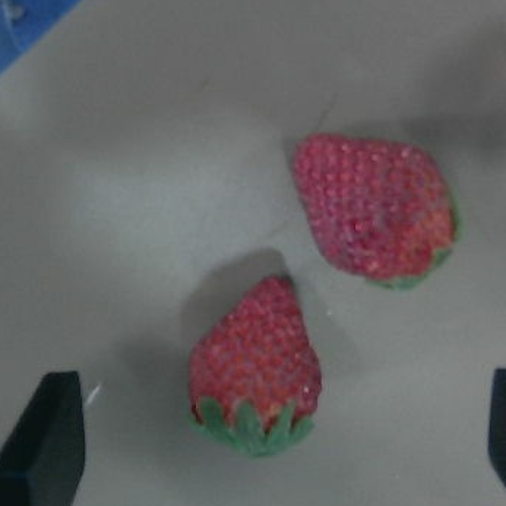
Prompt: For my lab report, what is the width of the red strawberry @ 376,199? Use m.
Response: 0.03

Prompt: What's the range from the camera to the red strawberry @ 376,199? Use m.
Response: 0.14

